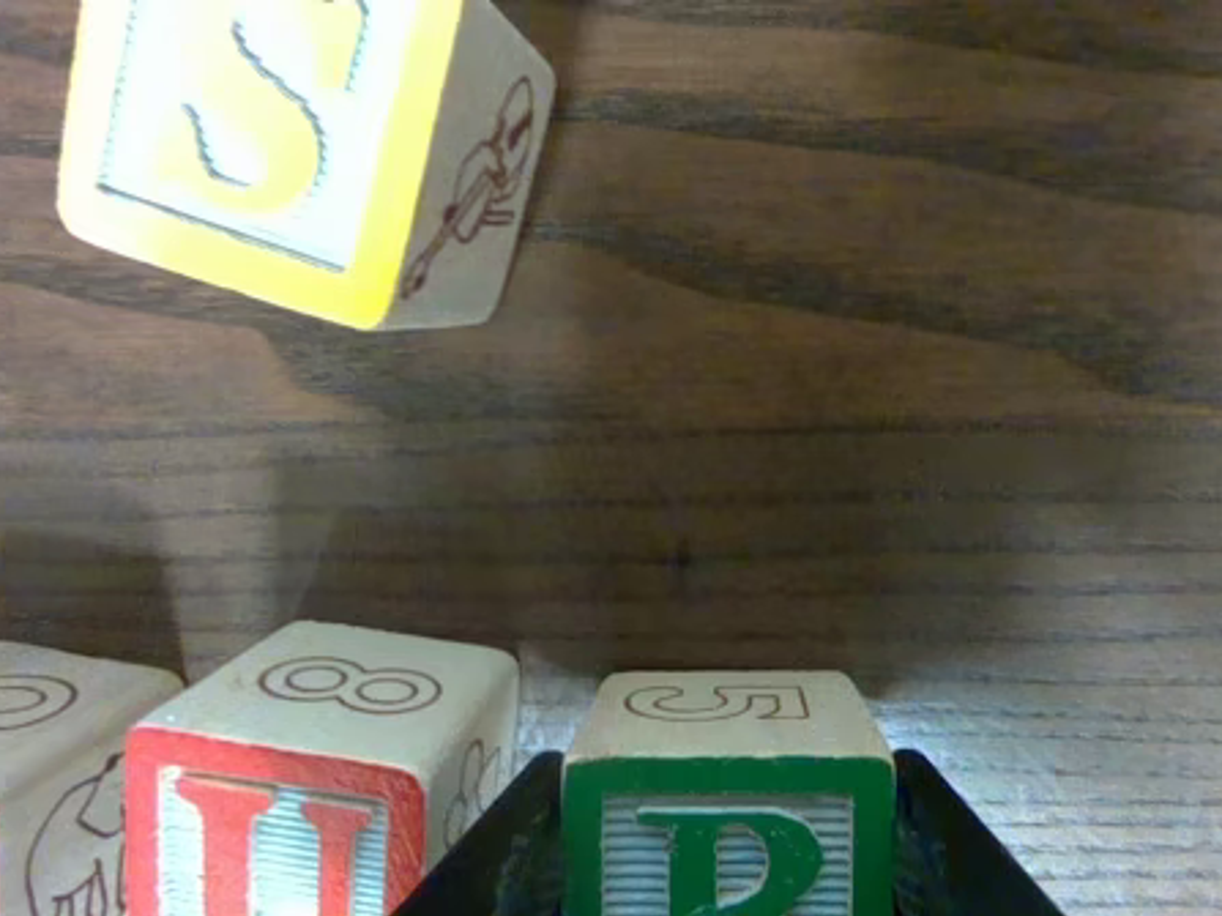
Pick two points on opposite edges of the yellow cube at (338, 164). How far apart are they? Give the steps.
Physical span ~ 4.2 cm
Endpoints: (61, 164), (534, 164)
Apparent span = 534 - 61 = 473 px
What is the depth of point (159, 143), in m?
0.072
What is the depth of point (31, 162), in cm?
10.3
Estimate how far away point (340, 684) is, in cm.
9.6
